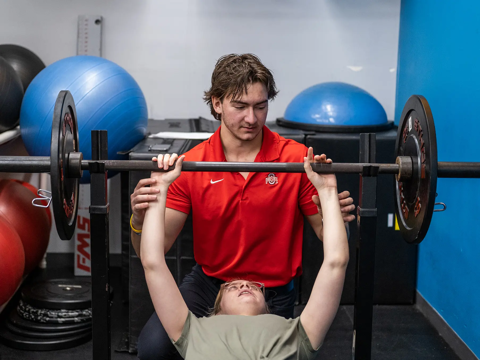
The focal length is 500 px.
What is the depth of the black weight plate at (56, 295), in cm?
279.5
